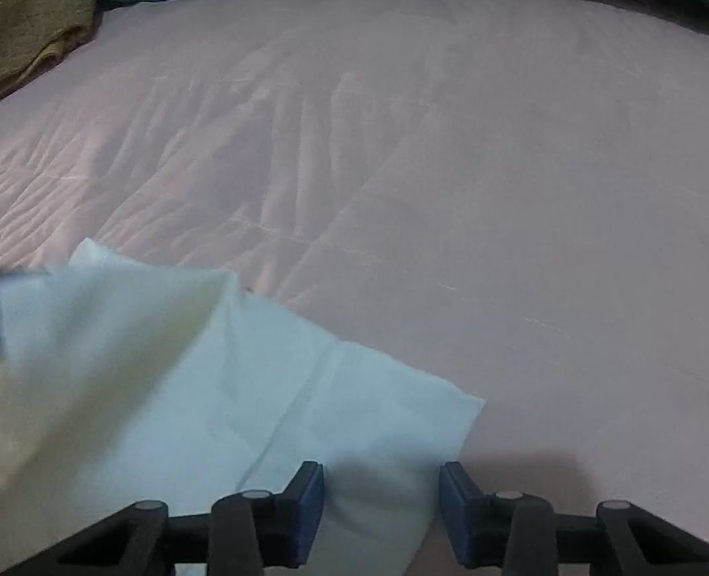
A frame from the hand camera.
Relative to the camera, the surface at 90,418 sits at a depth of 18.4 cm.
A straight line from the surface at 90,418 to the surface at 455,384 would be 15.2 cm long.
The surface at 429,10 lies at roughly 39.1 cm from the camera.
The vector from the surface at 668,460 to the surface at 227,247 has a length of 21.4 cm.
From where the picture was taken, the surface at 600,458 is about 15.0 cm away.
Looking through the camera, the surface at 227,247 is about 23.5 cm away.
The direct distance between the surface at 427,345 and the surface at 429,10 works out to 34.4 cm.
From the lens, the surface at 455,384 is about 17.6 cm away.
